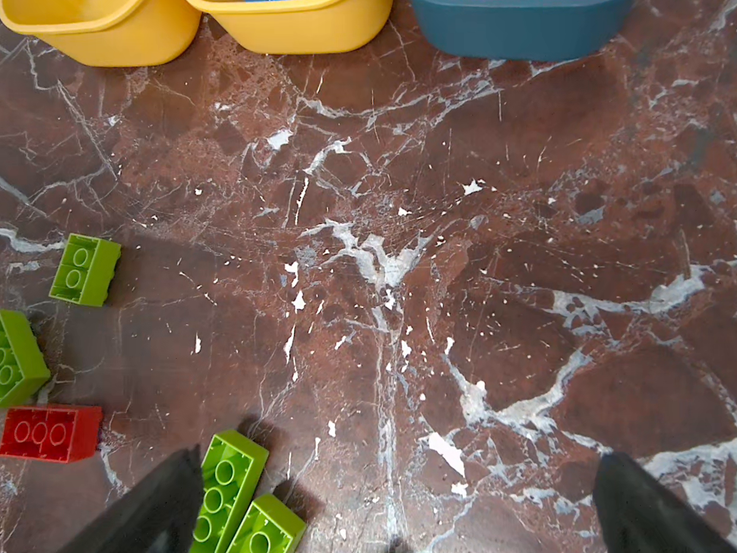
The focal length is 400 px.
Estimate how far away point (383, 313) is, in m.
0.270
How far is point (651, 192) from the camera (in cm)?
24.9
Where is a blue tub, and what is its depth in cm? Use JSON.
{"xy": [520, 25], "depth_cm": 24.2}
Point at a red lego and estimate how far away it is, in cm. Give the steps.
Pixel: (53, 434)
Endpoints: (3, 433), (97, 435)
Apparent size = sqrt((97 - 3)**2 + (435 - 433)**2) = 94 px
True size ~ 7.0 cm
Distance = focal length * true size / apparent size = 400 * 7.0 / 94 = 29.8 cm
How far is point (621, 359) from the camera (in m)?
0.232
